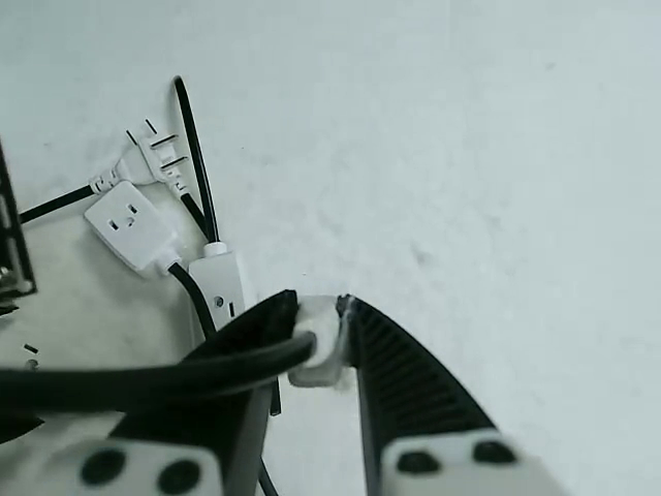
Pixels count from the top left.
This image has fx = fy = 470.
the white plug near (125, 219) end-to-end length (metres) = 0.052
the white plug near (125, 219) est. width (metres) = 0.029
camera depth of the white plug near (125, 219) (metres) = 0.236
